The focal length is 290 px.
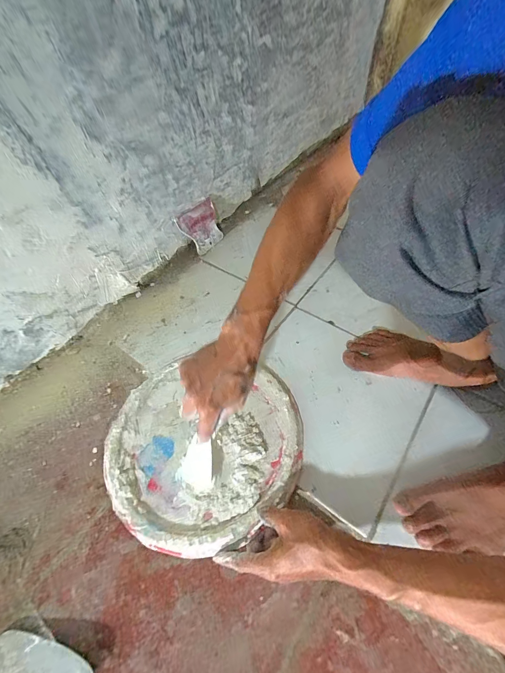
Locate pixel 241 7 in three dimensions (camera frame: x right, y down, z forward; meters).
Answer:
(-0.022, -0.668, 0.594)

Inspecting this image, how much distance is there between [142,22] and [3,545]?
0.818m

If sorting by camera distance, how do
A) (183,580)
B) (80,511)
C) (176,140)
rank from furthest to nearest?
(176,140) > (80,511) > (183,580)

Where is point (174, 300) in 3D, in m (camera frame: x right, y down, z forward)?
(-0.179, -0.084, 0.673)

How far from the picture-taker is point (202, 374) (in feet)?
1.109

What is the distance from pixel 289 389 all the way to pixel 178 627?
34.5cm

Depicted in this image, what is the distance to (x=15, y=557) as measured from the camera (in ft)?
1.339

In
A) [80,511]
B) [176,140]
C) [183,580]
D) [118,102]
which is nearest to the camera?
[183,580]

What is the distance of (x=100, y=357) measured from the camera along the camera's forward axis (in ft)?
1.970

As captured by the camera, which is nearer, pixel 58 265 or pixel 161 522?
pixel 161 522

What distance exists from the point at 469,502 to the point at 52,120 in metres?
0.790

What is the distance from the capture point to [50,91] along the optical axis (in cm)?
42.0

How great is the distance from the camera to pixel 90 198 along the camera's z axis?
51.6cm

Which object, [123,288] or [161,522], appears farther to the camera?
[123,288]

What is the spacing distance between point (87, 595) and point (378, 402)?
0.501 meters

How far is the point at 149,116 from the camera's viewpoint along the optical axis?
536mm

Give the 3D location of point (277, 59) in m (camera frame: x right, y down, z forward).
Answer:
(0.062, -0.687, 0.728)

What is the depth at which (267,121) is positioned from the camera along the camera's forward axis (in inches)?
31.68

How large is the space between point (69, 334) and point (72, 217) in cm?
23.5

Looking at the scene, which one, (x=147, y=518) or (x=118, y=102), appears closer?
(x=147, y=518)

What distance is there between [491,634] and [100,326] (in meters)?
0.709

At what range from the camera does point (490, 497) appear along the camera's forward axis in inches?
14.68

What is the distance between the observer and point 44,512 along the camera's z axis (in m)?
0.442
